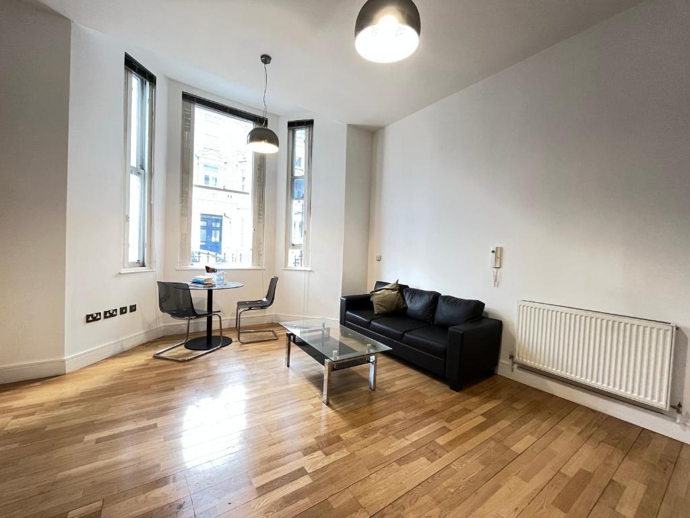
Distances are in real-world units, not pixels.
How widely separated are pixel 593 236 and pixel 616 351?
0.99m

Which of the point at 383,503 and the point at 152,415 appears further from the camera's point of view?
the point at 152,415

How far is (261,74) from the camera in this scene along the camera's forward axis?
3338mm

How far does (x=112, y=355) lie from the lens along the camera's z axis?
3.29m

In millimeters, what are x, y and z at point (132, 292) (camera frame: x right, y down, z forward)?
(-2753, 432, 3598)

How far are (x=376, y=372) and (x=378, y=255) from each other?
237cm

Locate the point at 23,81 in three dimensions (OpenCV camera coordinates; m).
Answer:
(-2.94, -1.61, 2.54)

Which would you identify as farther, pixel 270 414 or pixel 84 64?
pixel 84 64

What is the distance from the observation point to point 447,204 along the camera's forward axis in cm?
372

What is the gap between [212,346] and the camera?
12.0 feet

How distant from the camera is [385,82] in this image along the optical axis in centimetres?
339

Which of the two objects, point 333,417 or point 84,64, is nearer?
point 333,417

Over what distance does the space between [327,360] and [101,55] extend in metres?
4.04

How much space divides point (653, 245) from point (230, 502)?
3464 millimetres

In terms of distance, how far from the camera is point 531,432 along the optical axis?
214 cm

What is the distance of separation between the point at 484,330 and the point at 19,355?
452 cm

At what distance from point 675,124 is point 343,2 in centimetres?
278

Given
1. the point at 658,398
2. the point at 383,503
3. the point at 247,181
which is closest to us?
the point at 383,503

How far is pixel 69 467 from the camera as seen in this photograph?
1.66 m

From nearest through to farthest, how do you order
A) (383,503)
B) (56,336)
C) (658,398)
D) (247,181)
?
(383,503)
(658,398)
(56,336)
(247,181)

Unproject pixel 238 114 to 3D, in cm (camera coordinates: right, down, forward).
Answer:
(-181, -244, 471)

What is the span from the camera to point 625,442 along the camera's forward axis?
2078mm

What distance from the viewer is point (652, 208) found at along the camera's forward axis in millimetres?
2230
